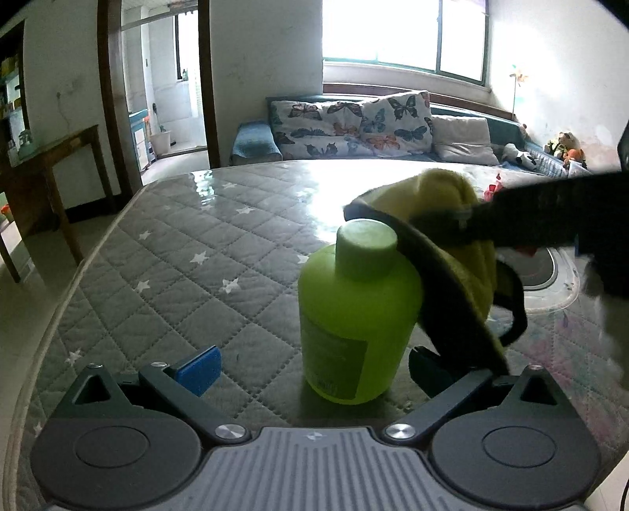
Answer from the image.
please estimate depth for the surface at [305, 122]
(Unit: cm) About 163.8 centimeters.
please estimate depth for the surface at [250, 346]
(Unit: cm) About 23.0 centimeters.
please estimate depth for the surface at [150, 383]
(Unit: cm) About 7.9 centimeters.
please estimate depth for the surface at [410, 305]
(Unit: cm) About 13.6 centimeters.
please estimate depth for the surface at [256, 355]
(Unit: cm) About 22.4 centimeters.
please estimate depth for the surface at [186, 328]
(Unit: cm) About 24.2 centimeters.
